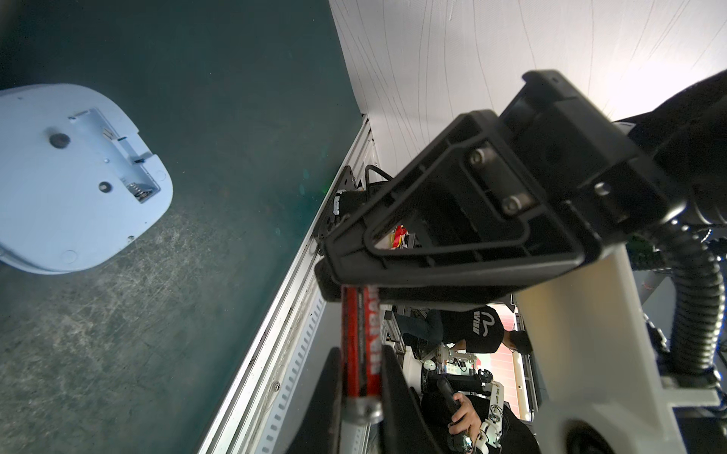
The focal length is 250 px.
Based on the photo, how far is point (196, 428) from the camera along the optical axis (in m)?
0.244

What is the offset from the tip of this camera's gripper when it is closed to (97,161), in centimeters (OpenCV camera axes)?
(-15.4, -8.3, 5.3)

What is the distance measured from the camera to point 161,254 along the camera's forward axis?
0.214 metres

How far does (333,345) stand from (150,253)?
0.375 m

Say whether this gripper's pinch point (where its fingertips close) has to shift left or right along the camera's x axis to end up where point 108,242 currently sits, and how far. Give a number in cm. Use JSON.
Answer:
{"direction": "left", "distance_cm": 15.3}

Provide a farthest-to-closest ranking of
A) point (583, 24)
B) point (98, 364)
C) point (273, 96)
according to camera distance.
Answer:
point (583, 24) → point (273, 96) → point (98, 364)

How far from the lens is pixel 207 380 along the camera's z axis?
0.255 meters

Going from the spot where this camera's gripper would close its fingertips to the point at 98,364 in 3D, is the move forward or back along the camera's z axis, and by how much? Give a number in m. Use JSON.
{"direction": "forward", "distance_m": 0.082}

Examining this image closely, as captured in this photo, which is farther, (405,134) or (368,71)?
(405,134)

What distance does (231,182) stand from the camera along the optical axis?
27.9 cm

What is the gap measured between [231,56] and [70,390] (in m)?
0.301

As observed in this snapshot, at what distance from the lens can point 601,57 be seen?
1.633 ft

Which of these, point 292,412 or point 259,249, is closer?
point 259,249

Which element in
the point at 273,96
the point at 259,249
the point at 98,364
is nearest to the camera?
the point at 98,364

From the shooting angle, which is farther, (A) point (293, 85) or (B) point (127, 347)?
(A) point (293, 85)

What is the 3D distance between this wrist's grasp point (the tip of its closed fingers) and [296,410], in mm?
382

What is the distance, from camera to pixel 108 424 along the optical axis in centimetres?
18.3

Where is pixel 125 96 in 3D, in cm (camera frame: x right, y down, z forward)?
(-17.6, -8.7, 19.0)

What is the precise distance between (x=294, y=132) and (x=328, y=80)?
0.550 feet

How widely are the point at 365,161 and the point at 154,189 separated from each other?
0.544 meters

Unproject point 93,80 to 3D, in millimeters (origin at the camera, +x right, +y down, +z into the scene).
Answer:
(-183, -90, 173)

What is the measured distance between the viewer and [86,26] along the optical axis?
0.170 metres

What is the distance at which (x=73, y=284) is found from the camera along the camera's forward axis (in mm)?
166

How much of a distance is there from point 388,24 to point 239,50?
386mm

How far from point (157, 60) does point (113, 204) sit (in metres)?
0.129

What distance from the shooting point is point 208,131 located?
9.99 inches

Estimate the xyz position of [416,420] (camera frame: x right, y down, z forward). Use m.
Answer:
(0.014, 0.046, 0.063)
